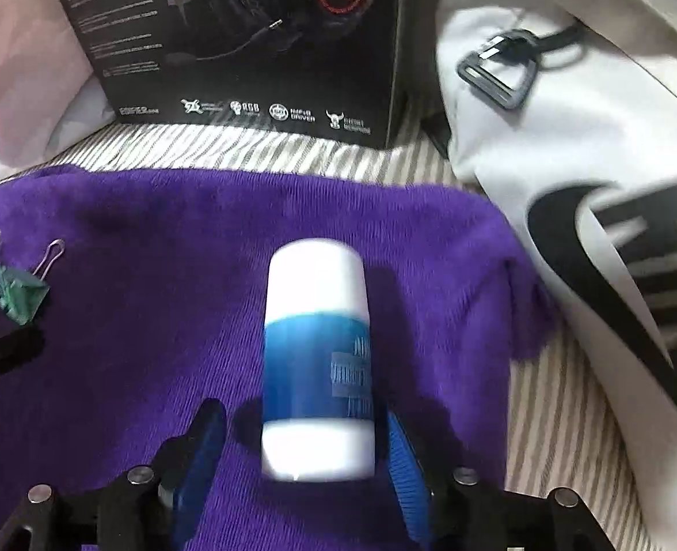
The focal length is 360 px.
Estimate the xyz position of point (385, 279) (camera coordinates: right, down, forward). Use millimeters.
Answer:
(19, 2, 145)

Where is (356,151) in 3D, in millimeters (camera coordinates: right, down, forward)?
(11, -74, 203)

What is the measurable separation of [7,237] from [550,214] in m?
0.306

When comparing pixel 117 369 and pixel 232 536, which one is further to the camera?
pixel 117 369

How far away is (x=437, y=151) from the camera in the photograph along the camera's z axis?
0.207 metres

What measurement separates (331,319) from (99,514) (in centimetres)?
8.3

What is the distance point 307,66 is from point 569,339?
0.189 m

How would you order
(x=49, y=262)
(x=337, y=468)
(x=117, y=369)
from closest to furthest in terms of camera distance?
(x=337, y=468), (x=117, y=369), (x=49, y=262)

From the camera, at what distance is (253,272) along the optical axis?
0.497 ft

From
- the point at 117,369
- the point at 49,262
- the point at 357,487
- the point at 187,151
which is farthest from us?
the point at 187,151

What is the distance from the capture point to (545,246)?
4.98 inches

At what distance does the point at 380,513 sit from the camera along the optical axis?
105 millimetres

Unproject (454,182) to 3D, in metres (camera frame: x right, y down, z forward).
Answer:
(0.066, -0.054, 0.190)

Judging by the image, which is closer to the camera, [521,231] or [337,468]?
[337,468]

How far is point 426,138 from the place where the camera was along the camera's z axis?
213 mm

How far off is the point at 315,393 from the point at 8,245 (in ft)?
0.755

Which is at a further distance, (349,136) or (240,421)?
(349,136)

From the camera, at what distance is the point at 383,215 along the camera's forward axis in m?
0.135

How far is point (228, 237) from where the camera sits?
0.153 m

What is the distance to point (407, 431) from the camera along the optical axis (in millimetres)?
92

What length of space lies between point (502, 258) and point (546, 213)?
0.032m

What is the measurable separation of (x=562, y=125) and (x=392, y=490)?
148mm

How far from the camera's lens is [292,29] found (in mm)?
145
